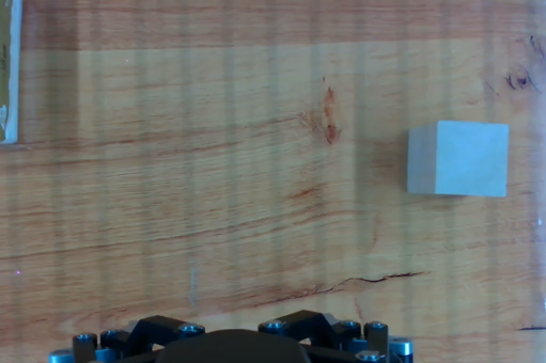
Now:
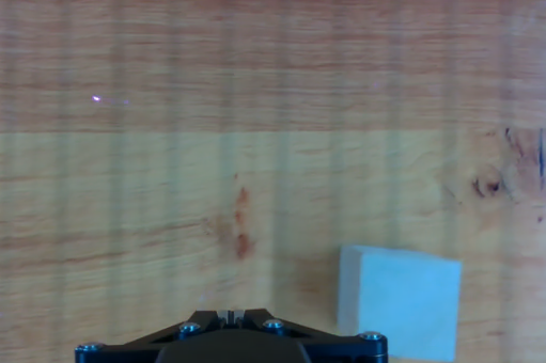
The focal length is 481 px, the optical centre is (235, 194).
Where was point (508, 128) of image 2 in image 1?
[532, 36]
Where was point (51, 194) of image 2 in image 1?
[178, 98]
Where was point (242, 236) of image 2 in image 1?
[330, 126]
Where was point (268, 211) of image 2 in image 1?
[350, 106]
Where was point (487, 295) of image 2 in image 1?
[519, 164]
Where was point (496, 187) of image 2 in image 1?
[524, 81]
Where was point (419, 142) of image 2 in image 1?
[465, 47]
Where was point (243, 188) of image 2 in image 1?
[329, 88]
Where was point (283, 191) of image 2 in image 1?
[361, 89]
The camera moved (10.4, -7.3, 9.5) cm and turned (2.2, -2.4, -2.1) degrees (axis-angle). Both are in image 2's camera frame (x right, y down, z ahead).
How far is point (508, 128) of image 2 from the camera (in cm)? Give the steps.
Same point in image 1: (532, 36)
Lens distortion: small
Corrected for the turn = (532, 36) rotated by (-2.2, 2.4, 2.1) degrees = (562, 64)
Shift in y = 64 - 128 = -64 px
Pixels from centre = 64 - 194 = -130 px
Depth = (focal length · move down - pixels from centre · move ahead) / shift = (481 · (-7.3) - (-130) · 9.5) / (-64) = (-3511.3 - (-1235)) / (-64) = -2276.3 / (-64) = 35.6 cm
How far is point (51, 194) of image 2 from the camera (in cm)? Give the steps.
Same point in image 1: (178, 98)
Lens distortion: small
Corrected for the turn = (178, 98) rotated by (-2.2, 2.4, 2.1) degrees = (202, 116)
Shift in x = 202 - 51 = 151 px
Pixels from centre = 202 - 235 = -33 px
Depth = (focal length · move right - pixels from centre · move ahead) / shift = (481 · 10.4 - (-33) · 9.5) / 151 = (5002.4 - (-313.5)) / 151 = 5315.9 / 151 = 35.2 cm
